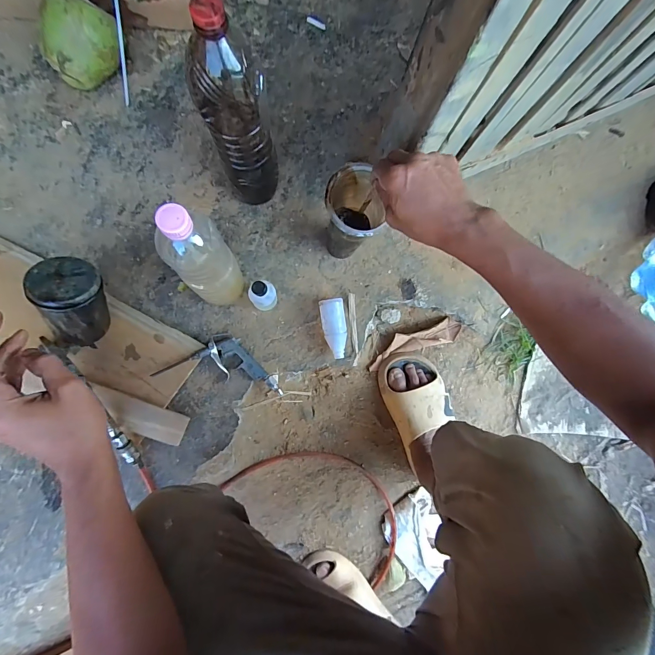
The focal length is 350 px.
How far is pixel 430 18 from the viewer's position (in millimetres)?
320

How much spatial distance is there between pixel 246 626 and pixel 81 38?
2.651 ft

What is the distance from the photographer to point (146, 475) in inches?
22.33

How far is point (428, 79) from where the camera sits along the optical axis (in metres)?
0.354

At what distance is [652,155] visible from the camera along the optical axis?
0.726 meters

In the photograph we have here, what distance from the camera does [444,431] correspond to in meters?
0.335

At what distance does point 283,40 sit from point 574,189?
62.6cm

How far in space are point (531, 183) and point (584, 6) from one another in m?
0.420

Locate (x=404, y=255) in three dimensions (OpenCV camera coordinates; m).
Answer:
(0.141, -0.133, 0.647)

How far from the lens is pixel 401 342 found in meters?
0.661

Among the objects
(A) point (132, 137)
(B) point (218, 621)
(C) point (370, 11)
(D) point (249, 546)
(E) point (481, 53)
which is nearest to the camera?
(E) point (481, 53)

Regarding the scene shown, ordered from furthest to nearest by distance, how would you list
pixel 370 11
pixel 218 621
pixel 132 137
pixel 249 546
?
pixel 370 11, pixel 132 137, pixel 249 546, pixel 218 621

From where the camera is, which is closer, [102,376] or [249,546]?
[249,546]

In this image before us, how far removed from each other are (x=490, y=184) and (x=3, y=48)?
886 mm

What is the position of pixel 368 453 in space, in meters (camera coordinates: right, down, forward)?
(0.079, 0.242, 0.678)

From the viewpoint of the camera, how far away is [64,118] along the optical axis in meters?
0.599

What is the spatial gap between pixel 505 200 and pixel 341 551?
2.440ft

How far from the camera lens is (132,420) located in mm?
550

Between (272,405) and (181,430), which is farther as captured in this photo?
(272,405)

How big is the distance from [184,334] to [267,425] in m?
0.216

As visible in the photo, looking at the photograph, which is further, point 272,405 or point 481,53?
point 272,405

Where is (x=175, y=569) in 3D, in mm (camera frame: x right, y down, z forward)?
(-150, 240, 349)

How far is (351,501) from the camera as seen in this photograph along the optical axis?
0.681 m
